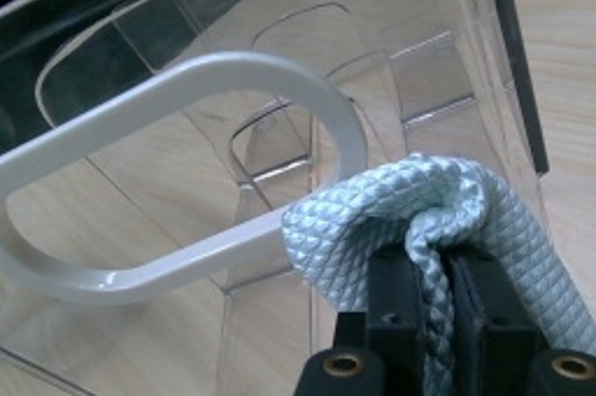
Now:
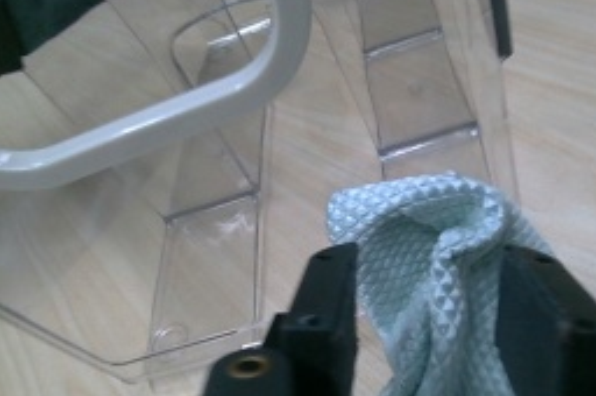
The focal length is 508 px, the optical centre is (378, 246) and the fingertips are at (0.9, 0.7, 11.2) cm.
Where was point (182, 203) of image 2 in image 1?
[240, 274]
